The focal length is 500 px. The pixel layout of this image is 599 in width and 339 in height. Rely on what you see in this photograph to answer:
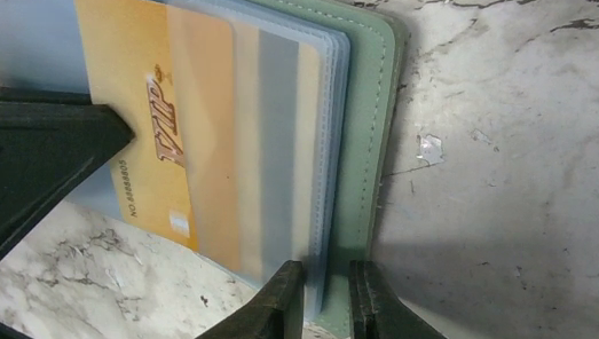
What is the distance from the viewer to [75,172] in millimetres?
169

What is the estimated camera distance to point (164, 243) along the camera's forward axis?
0.703 feet

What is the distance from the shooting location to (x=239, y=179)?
0.15m

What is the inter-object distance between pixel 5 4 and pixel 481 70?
15.2 cm

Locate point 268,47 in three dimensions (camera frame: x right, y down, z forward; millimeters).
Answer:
(-7, -30, 125)

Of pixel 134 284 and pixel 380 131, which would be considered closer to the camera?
pixel 380 131

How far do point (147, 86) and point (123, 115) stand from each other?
17 mm

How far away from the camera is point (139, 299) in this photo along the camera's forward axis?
249 mm

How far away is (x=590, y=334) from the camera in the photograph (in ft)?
0.36

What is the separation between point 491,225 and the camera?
11.7 cm

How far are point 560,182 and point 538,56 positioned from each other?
28 mm

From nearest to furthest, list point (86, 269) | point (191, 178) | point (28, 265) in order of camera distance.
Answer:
point (191, 178) < point (86, 269) < point (28, 265)

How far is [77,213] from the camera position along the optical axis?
253 mm

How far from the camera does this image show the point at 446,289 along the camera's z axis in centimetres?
13.2

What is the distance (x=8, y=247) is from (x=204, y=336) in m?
0.11

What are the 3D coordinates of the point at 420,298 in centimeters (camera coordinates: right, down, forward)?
(3.5, 3.7, 13.9)

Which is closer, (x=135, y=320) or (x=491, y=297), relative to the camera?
(x=491, y=297)

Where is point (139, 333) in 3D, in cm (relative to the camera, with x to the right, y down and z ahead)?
(-8.5, 8.8, 26.7)

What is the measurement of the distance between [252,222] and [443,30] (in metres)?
0.08

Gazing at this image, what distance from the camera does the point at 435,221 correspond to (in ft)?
0.42

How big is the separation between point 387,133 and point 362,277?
0.119 feet

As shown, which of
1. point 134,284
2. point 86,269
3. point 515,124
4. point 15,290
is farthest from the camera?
point 15,290
